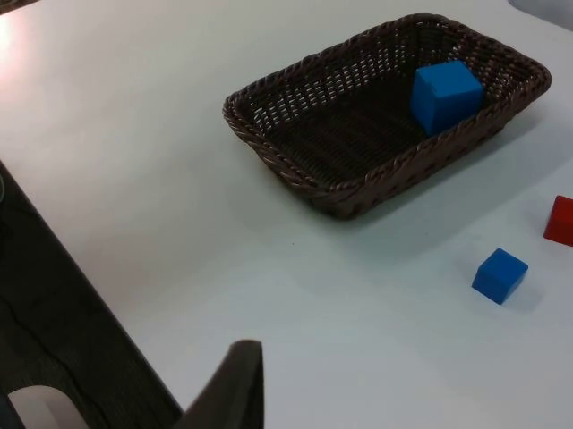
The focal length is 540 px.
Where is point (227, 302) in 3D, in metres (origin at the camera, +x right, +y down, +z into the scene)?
(-0.049, 0.061, 0.460)

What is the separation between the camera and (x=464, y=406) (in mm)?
392

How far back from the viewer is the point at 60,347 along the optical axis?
129.4cm

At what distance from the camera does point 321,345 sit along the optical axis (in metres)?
0.428

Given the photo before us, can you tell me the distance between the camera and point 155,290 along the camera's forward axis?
47.1 centimetres

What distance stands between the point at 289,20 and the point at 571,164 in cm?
42.4

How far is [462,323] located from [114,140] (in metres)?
0.413

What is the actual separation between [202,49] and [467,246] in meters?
0.445

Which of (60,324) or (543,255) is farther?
(60,324)

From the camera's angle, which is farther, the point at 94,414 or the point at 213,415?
the point at 94,414

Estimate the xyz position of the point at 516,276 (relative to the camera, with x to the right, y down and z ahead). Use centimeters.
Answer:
(18.1, 3.7, 43.1)

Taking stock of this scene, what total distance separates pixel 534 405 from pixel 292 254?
0.731ft

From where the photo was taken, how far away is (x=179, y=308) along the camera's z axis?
0.458 meters

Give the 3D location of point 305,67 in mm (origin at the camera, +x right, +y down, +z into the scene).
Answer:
(21, -172, 577)

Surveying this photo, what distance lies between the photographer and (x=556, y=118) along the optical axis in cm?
60.1

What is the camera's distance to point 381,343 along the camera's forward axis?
42.7cm

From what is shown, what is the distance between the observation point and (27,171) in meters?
0.583

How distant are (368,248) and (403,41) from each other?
0.915 ft

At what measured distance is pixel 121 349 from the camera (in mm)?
1281

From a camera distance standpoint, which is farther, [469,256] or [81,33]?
[81,33]

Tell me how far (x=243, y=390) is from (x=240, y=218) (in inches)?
17.16

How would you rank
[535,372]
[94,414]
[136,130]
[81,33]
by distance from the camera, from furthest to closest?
[94,414]
[81,33]
[136,130]
[535,372]

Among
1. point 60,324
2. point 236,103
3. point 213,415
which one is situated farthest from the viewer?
point 60,324
